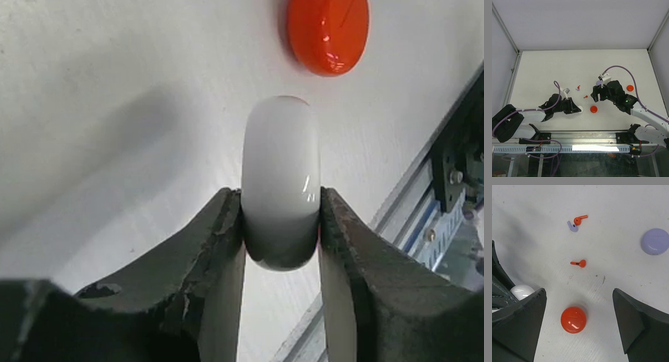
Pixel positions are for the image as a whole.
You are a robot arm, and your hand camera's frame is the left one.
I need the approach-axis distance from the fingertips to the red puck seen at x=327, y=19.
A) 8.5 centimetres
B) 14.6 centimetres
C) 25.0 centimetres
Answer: A) 8.5 centimetres
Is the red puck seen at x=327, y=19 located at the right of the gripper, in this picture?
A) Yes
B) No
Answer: A) Yes
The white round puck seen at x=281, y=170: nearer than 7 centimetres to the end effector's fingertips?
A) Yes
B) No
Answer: A) Yes
